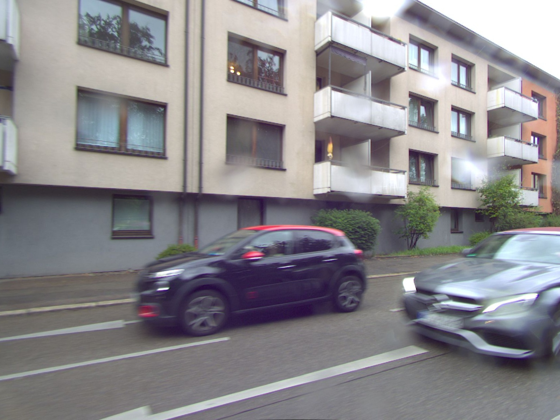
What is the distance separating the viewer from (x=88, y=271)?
9.94 m

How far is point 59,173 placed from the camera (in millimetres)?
9466

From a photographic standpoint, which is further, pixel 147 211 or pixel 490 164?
pixel 490 164

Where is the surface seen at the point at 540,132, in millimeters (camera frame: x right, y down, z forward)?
(19030, -5413, 24121)

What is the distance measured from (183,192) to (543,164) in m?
26.1

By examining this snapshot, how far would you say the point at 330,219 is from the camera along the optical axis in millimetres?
12941

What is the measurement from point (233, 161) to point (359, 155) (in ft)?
18.3

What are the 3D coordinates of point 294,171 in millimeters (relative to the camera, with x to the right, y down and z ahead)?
(574, -1417, 13254)

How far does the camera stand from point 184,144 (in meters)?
11.0

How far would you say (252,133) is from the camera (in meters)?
12.6

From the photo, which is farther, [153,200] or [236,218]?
[236,218]

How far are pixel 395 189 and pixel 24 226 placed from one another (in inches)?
508

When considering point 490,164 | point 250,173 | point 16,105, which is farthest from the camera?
point 490,164

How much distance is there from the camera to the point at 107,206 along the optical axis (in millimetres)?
10392

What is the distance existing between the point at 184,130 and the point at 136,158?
1702 millimetres

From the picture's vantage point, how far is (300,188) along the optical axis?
1336 centimetres

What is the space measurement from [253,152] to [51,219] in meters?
6.42

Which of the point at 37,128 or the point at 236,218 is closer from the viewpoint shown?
the point at 37,128

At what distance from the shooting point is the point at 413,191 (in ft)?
54.5

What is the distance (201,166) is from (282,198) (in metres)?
3.49

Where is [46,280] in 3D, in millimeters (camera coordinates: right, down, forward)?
(-5806, 1689, 8944)

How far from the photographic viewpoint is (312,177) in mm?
13619

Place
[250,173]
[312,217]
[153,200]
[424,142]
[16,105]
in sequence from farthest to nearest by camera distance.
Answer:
1. [424,142]
2. [312,217]
3. [250,173]
4. [153,200]
5. [16,105]
